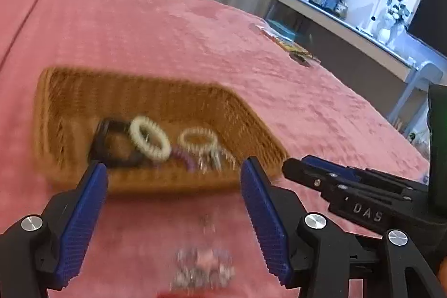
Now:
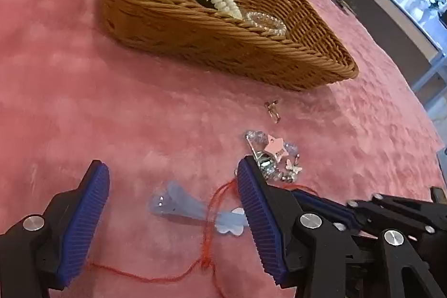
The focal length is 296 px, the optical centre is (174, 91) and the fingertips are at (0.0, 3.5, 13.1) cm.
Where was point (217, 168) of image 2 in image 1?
[152, 286]
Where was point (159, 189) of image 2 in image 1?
out of view
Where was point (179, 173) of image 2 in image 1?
[121, 295]
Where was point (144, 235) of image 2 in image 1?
out of view
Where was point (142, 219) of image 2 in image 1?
out of view
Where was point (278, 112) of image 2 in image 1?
[213, 222]
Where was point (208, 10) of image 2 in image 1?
[130, 167]
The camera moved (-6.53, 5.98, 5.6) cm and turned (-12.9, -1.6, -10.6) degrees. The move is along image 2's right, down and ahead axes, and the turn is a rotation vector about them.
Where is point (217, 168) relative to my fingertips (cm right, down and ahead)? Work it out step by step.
In image 1: (152, 286)
Lens distortion: too large to triangulate
Depth by eye ≈ 18.4 cm
Right of the camera = (x - centre x) * depth / focal length = (217 - 174) * 18.4 / 296 = 2.7 cm
Down from the camera = (y - centre y) * depth / focal length = (168 - 91) * 18.4 / 296 = 4.8 cm
Offset = (right, down, depth) - fingertips = (2.7, 4.8, 18.4) - (0.0, 3.5, 13.1) = (2.7, 1.3, 5.3) cm
Between the fingers? no
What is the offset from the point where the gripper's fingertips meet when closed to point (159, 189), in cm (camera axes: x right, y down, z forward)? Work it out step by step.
In image 1: out of view, so can't triangulate
Depth by eye ≈ 15.4 cm
Right of the camera ≈ -0.8 cm
Down from the camera ≈ 5.3 cm
Offset = (right, down, depth) - fingertips = (-0.8, 5.3, 15.4) - (0.0, 3.5, 13.1) = (-0.8, 1.8, 2.3) cm
Between the fingers? no
